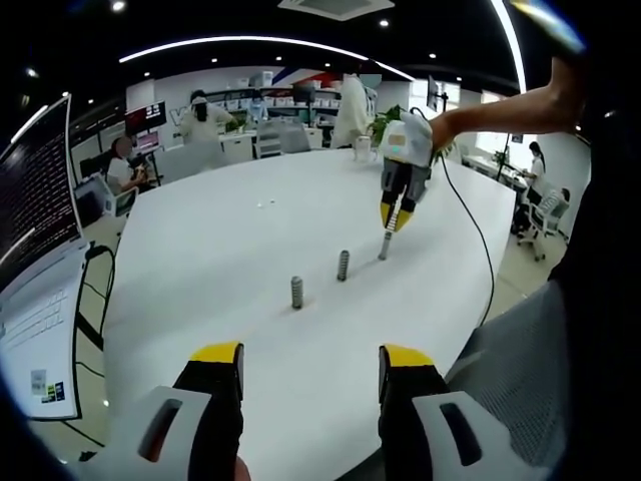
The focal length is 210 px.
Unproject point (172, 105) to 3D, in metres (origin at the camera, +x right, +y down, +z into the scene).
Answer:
(-3.621, -3.670, 3.528)

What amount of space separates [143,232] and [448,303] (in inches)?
30.51

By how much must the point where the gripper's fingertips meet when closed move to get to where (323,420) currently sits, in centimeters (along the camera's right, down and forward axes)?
(0.5, 12.8, 6.2)

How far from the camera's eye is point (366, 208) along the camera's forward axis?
586 mm

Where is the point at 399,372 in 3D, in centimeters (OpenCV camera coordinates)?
(3.6, 5.2, 7.4)

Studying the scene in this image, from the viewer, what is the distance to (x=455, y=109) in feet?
0.816

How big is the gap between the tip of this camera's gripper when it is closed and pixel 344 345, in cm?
16.2

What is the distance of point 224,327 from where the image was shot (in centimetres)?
27.3

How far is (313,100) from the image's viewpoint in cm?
352.5

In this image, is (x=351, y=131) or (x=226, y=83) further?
(x=226, y=83)

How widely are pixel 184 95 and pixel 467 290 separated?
20.452 feet

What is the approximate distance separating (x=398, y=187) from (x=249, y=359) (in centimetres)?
35.6

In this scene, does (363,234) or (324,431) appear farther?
(363,234)

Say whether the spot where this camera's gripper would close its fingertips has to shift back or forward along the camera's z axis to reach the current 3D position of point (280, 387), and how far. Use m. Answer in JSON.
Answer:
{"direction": "forward", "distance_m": 0.095}

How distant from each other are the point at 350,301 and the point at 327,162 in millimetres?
884

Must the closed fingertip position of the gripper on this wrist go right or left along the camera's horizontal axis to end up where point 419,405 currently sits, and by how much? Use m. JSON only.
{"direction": "right", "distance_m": 0.032}

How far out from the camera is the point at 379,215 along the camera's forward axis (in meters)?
0.557

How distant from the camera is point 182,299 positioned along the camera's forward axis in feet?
1.008

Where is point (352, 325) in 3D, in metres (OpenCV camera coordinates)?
(0.053, 0.107, 0.286)

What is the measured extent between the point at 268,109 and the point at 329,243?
218.57 inches

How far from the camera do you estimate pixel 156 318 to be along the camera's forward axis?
26.8cm

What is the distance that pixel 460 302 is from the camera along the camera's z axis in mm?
309

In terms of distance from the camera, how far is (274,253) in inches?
16.38

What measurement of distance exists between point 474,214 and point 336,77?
6342mm

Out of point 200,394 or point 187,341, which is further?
point 187,341

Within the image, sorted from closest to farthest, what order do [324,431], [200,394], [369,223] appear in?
1. [200,394]
2. [324,431]
3. [369,223]

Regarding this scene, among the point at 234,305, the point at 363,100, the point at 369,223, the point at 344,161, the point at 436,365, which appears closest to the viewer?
the point at 436,365
